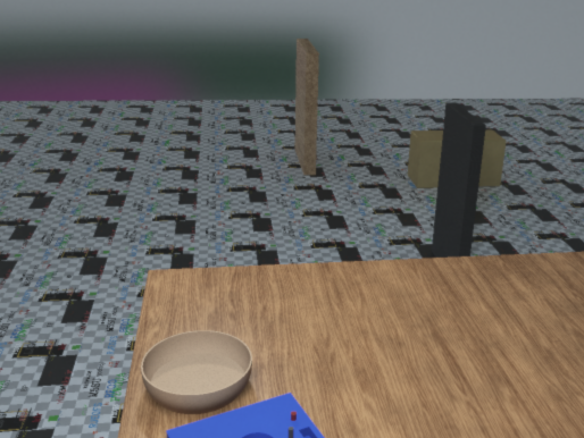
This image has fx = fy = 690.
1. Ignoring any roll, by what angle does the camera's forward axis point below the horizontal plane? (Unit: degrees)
24
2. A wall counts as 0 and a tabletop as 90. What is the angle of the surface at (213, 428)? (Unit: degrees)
90
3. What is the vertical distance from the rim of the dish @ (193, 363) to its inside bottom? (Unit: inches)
1.2
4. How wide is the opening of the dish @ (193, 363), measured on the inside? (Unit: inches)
5.1
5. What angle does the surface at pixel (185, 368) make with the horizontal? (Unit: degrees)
0
